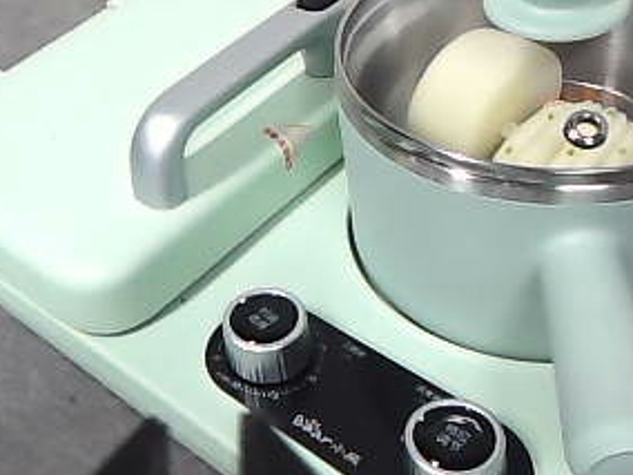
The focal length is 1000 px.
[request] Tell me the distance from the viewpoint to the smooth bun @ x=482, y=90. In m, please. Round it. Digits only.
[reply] 0.40
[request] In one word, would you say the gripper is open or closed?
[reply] Open
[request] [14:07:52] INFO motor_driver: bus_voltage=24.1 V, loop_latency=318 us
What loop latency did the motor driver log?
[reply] The logged loop latency was 318 us.
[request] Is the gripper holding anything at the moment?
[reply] No, nothing
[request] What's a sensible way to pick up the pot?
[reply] Lift it by its side handle
